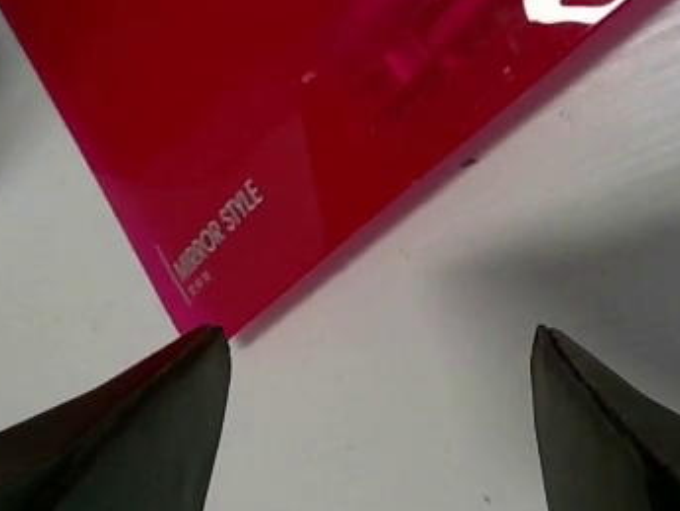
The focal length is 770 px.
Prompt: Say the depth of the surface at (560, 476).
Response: I'd estimate 0.124 metres.

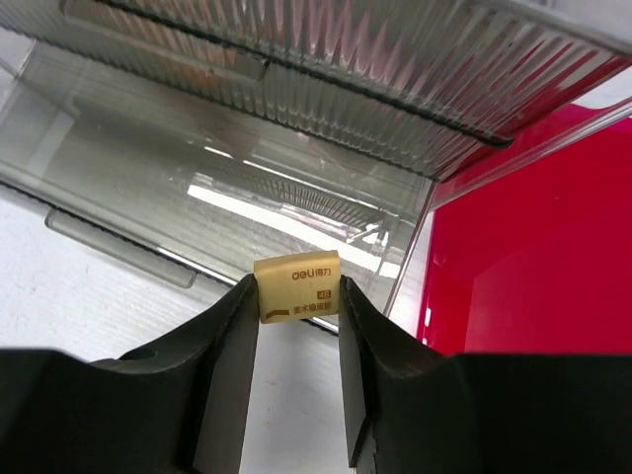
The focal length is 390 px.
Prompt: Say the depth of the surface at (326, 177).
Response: I'd estimate 0.232 metres.

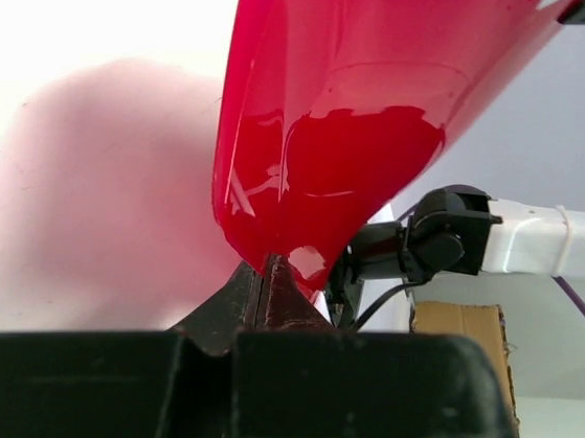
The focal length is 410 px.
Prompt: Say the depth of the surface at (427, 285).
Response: I'd estimate 0.839 metres.

